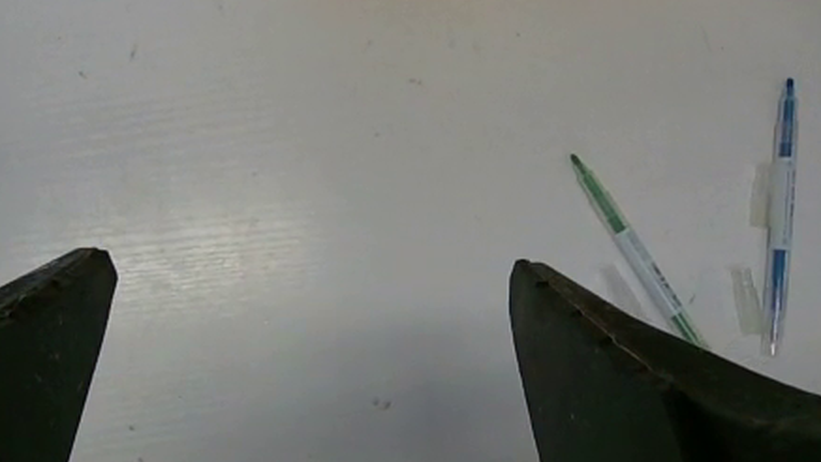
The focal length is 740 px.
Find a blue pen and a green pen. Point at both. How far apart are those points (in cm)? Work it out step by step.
Blue pen: at (780, 215), depth ≈ 37.5 cm
Green pen: at (626, 239), depth ≈ 36.8 cm
Offset in the image plane ≈ 8.4 cm
Depth offset = 37.5 - 36.8 = 0.7 cm
Straight-line distance = √(offset in the image plane² + depth offset²) = √(8.4² + 0.7²) = 8.4 cm
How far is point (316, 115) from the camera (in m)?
0.37
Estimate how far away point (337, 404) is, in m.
0.35
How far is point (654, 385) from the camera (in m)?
0.08
